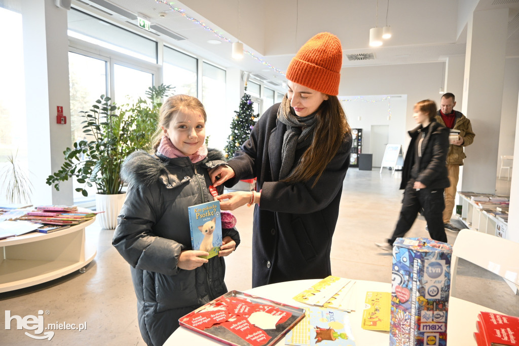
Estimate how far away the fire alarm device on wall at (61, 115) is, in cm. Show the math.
Opposite edges: (61, 106), (61, 124)
True size ≈ 25.3 cm
Size in the image = 124 − 106 = 18 px
Focal length ≈ 340 px
Distance from the camera = focal length × true size / size in the image = 340 × 25.3 / 18 = 477.9 cm
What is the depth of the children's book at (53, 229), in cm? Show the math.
Opposite edges: (38, 227), (69, 227)
True size ≈ 26.1 cm
Size in the image = 69 − 38 = 31 px
Distance from the camera = focal length × true size / size in the image = 340 × 26.1 / 31 = 286.3 cm
